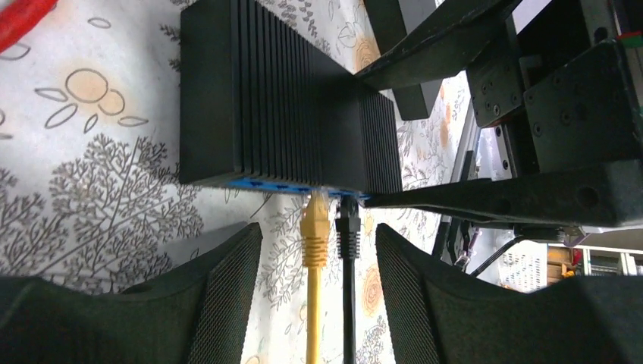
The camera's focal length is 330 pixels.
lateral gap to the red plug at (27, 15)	left: 7.3 cm
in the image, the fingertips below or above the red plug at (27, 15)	below
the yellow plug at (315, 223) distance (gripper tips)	0.2 cm
